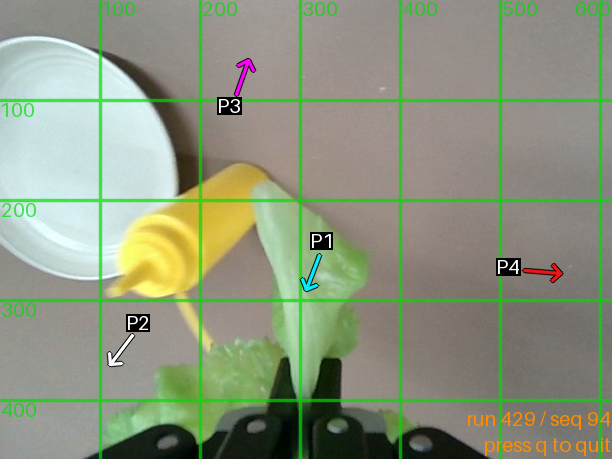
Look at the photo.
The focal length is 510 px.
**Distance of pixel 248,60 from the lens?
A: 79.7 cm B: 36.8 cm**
B: 36.8 cm

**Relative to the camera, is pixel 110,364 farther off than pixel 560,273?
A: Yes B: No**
A: Yes

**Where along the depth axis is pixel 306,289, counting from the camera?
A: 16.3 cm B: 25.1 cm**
A: 16.3 cm

